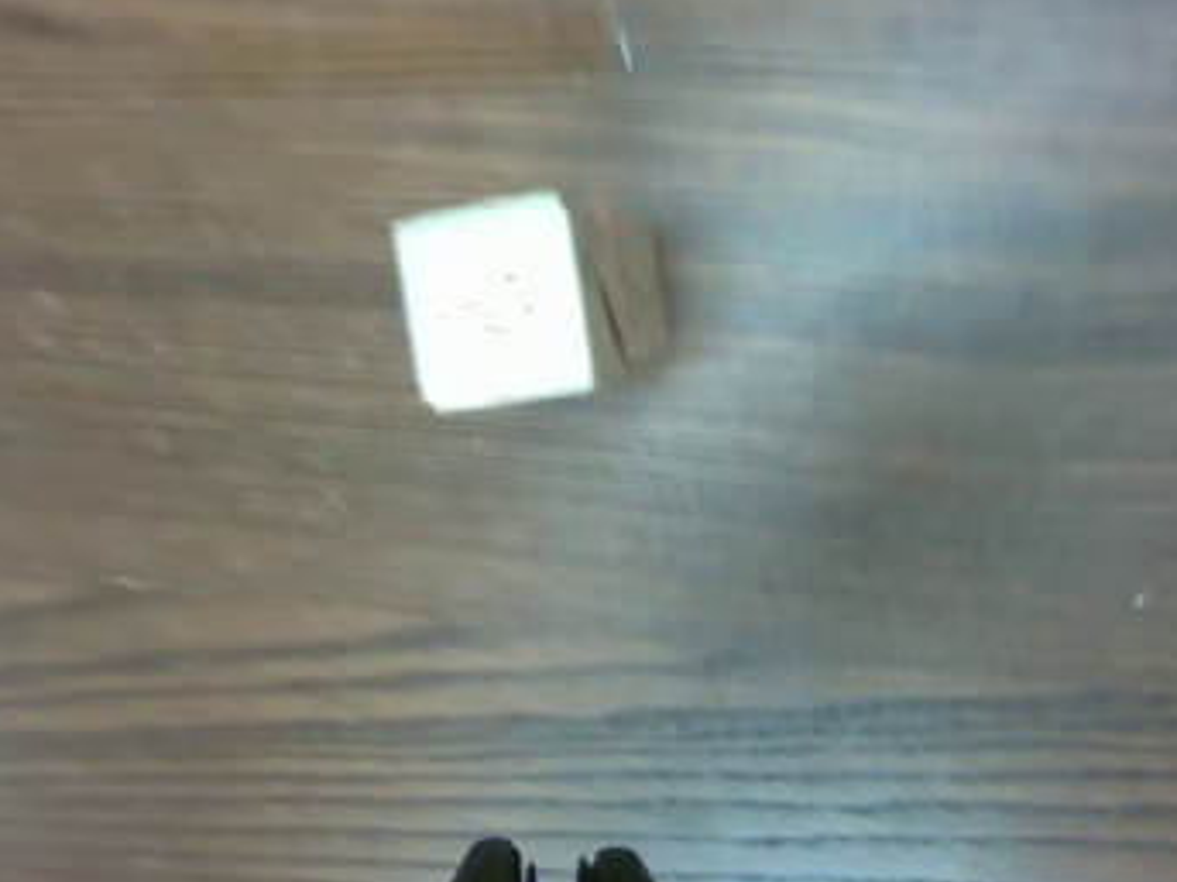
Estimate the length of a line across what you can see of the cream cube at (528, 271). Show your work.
Real size ≈ 3.2 cm
Endpoints: (516, 196), (549, 395)
Apparent size = √((549 − 516)² + (395 − 196)²) = 202 px
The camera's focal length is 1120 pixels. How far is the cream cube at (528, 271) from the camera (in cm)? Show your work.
Distance from the camera = focal length × real size ÷ apparent size = 1120 × 3.2 ÷ 202 = 17.7 cm
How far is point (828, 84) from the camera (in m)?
0.25
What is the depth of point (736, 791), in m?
0.28
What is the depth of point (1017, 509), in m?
0.25
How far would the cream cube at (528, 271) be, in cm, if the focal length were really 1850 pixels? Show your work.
Distance from the camera = focal length × real size ÷ apparent size = 1850 × 3.2 ÷ 202 = 29.3 cm
